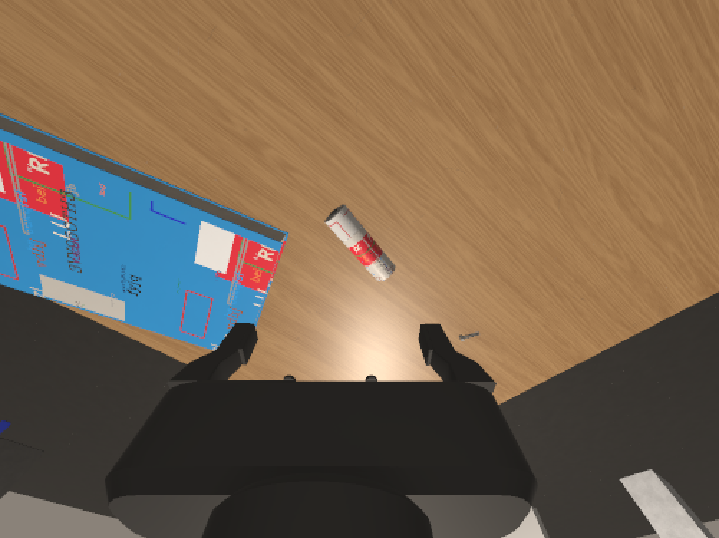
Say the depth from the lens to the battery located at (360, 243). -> 20.6 cm, roughly.
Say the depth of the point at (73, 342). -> 141.5 cm, roughly.
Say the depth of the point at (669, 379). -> 147.7 cm, roughly.
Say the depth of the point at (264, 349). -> 29.9 cm, roughly.
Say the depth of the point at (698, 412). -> 162.5 cm, roughly.
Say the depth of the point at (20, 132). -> 17.6 cm, roughly.
